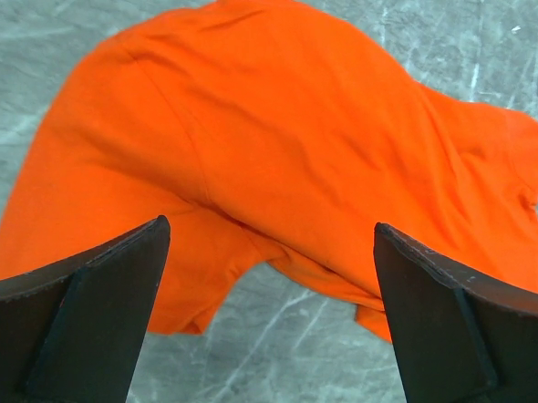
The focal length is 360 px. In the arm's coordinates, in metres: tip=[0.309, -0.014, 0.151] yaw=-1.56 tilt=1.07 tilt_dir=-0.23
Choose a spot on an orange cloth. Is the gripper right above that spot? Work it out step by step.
Orange cloth: at (245, 116)
Going straight down, the gripper lands at: (209, 231)
Gap right in the picture ≈ 0.024 m
Gap up in the picture ≈ 0.092 m
Picture right, in the arm's axes = (cos(yaw), sin(yaw)) = (cos(-1.56), sin(-1.56)) = (0.011, -1.000)
Picture up, in the arm's axes = (-sin(yaw), cos(yaw)) = (1.000, 0.011)
Move = gap right × picture right + gap up × picture up = 0.024 × (0.011, -1.000) + 0.092 × (1.000, 0.011) = (0.092, -0.023) m
Target = tip + move = (0.309, -0.014) + (0.092, -0.023) = (0.401, -0.037) m
Distance to move = √(0.092² + (-0.023)²) = 0.095 m
Lined up (within 0.02 m)? 0.095 ≥ 0.02, so no
